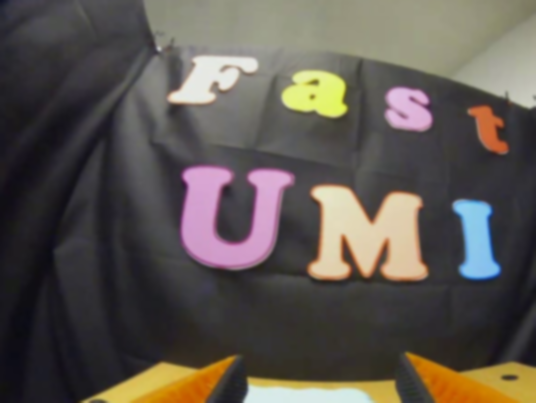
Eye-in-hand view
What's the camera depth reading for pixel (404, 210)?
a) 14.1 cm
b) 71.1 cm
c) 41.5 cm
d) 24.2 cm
b) 71.1 cm
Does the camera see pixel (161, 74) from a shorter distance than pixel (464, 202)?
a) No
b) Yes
a) No
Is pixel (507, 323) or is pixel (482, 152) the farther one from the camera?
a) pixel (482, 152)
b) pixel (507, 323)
a) pixel (482, 152)
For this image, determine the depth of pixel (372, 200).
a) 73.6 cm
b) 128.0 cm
a) 73.6 cm
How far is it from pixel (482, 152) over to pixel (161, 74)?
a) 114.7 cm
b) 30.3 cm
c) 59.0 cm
a) 114.7 cm
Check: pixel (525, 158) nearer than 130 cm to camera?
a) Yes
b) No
a) Yes
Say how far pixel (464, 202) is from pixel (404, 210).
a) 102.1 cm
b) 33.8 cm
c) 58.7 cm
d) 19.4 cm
d) 19.4 cm
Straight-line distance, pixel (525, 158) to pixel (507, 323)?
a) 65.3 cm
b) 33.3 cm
a) 65.3 cm
